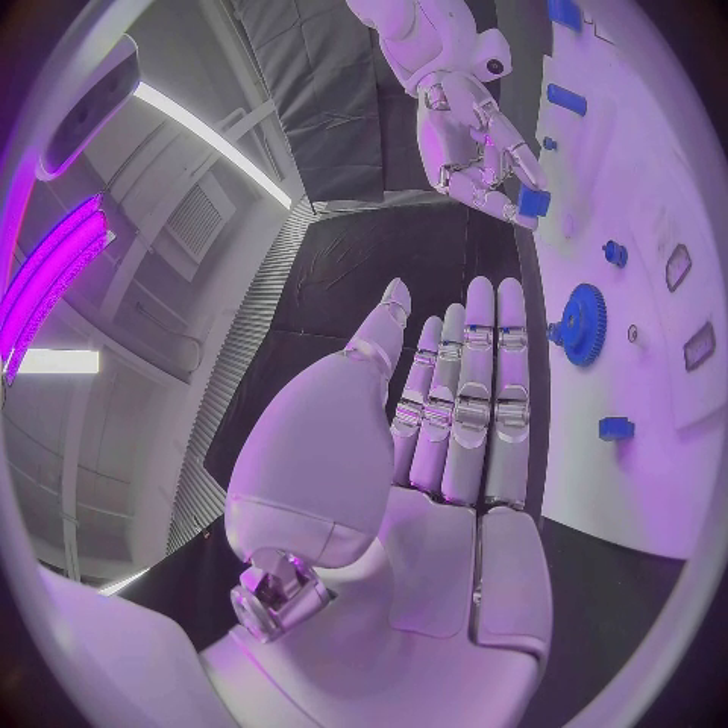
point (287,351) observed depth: 104.0 centimeters
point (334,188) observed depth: 117.3 centimeters
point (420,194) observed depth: 108.0 centimeters
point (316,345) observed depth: 98.4 centimeters
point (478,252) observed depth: 79.7 centimeters
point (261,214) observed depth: 184.9 centimeters
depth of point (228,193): 161.2 centimeters
